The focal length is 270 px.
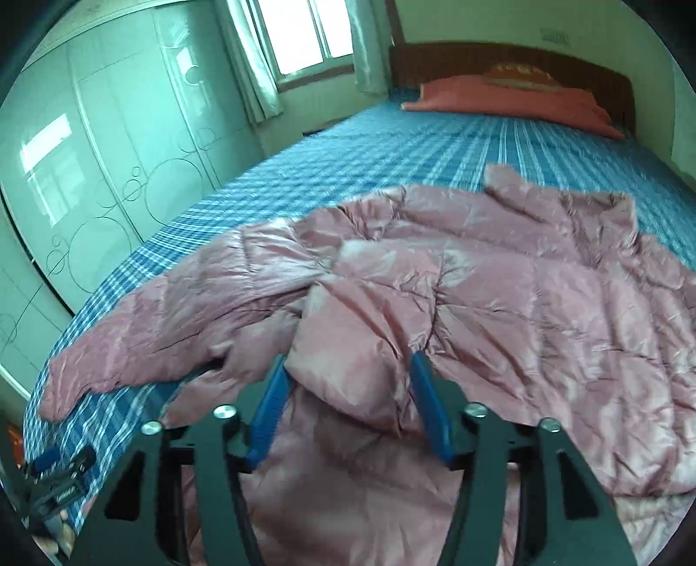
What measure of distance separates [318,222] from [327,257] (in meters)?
0.048

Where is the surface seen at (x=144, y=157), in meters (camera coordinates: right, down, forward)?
(-1.429, -0.933, 1.250)

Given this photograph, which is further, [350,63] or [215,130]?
[215,130]

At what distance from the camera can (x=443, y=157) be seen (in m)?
0.425

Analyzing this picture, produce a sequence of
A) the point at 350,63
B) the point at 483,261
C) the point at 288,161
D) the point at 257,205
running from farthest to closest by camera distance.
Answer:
1. the point at 350,63
2. the point at 288,161
3. the point at 257,205
4. the point at 483,261

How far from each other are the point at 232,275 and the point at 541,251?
0.808 feet

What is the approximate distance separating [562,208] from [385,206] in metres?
0.210

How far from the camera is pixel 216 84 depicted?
1460mm

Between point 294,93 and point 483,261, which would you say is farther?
point 294,93

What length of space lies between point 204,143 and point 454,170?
2049 mm

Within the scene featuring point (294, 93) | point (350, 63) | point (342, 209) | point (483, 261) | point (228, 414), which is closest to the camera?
point (228, 414)

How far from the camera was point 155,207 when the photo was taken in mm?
1473

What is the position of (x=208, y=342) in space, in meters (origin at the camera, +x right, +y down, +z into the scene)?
(-0.094, 0.033, 0.156)

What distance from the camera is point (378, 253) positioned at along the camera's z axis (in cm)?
16.8

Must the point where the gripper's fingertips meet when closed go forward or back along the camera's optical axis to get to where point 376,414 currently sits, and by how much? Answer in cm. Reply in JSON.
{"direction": "back", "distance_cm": 2.4}

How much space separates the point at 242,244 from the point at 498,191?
0.857 ft

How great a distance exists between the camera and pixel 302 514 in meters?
0.090

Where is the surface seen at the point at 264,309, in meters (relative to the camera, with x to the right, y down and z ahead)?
(-0.056, 0.011, 0.167)

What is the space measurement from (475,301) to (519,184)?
0.207 m

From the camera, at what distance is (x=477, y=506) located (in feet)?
0.128

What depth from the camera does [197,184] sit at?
5.583ft

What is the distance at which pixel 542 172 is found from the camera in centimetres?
32.7

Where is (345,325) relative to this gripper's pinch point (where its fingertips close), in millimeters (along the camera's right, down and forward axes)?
(-4, -20, 3)

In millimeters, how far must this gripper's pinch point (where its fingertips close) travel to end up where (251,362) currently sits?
59

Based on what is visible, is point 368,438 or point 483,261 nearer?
point 368,438

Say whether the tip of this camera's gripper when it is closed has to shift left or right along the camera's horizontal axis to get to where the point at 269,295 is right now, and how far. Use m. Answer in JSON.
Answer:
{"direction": "left", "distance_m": 0.055}

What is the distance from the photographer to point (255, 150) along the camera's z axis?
2.043 m
